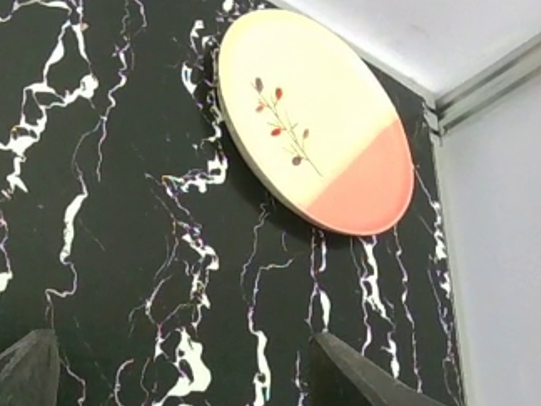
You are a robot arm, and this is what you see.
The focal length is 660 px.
3D dist point 116,356 to point 166,233: 0.09 m
3D dist point 137,219 to point 510,284: 0.38 m
3D dist point 241,187 to point 239,251: 0.05 m
closer one (point 166,233, point 241,187): Point 166,233
